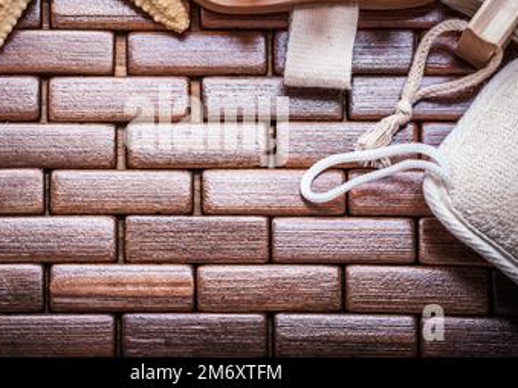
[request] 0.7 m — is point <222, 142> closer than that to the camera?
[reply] Yes.
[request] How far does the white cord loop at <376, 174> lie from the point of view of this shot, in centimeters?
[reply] 46.0 cm.
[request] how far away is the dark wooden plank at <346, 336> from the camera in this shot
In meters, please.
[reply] 0.469 m.
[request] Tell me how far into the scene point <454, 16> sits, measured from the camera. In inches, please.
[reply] 18.7 in.
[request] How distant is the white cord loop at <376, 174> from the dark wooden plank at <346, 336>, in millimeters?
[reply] 72 mm.
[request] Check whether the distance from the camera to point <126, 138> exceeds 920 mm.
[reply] No.
